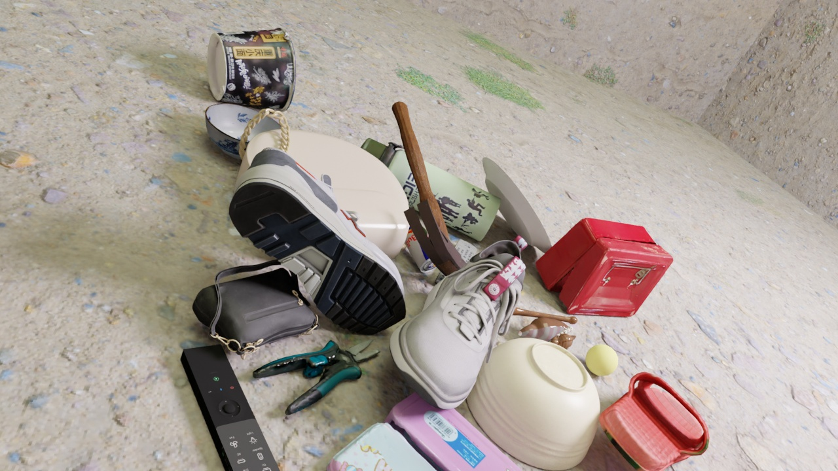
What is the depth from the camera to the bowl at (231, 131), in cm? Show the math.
Opposite edges: (206, 127), (280, 127)
Physical size across the line of sight ≈ 10.5 cm
Size in the image = 280 − 206 = 74 px
Focal length ≈ 600 px
Depth = focal length × physical size ÷ size in the image = 600 × 10.5 ÷ 74 = 85.1 cm
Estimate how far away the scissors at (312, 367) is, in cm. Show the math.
Opposite edges: (253, 375), (378, 351)
Physical size across the line of sight ≈ 12.2 cm
Size in the image = √((378 − 253)² + (375 − 351)²) = 127 px
Depth = focal length × physical size ÷ size in the image = 600 × 12.2 ÷ 127 = 57.6 cm
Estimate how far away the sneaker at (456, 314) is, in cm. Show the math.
Opposite edges: (520, 252), (406, 380)
Physical size across the line of sight ≈ 17.9 cm
Size in the image = √((520 − 406)² + (380 − 252)²) = 171 px
Depth = focal length × physical size ÷ size in the image = 600 × 17.9 ÷ 171 = 62.8 cm
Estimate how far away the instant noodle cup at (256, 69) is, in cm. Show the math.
Opposite edges: (207, 68), (295, 69)
Physical size across the line of sight ≈ 14.4 cm
Size in the image = √((295 − 207)² + (69 − 68)²) = 88 px
Depth = focal length × physical size ÷ size in the image = 600 × 14.4 ÷ 88 = 98.2 cm
